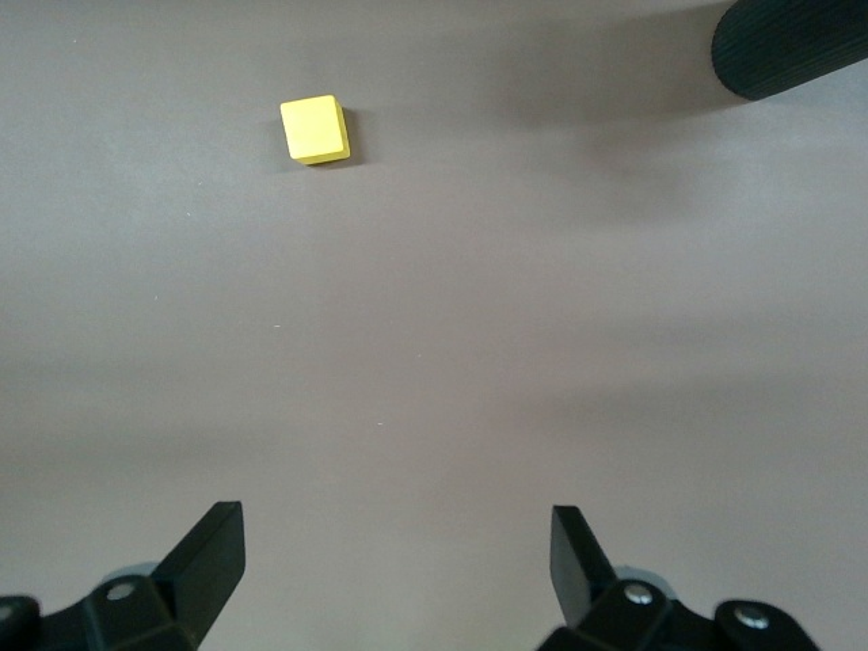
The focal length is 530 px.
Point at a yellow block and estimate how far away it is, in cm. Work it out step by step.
Position in the image: (315, 125)
Edge pixels: (308, 97), (321, 161)
Apparent size = √((321 - 308)² + (161 - 97)²) = 65 px
Real size ≈ 5.4 cm
Distance from the camera = focal length × real size / apparent size = 530 × 5.4 / 65 = 44.0 cm
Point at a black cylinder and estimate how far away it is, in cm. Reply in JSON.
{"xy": [773, 46], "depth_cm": 40.0}
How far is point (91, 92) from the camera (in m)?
0.509
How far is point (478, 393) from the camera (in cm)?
56.7
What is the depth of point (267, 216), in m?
0.532
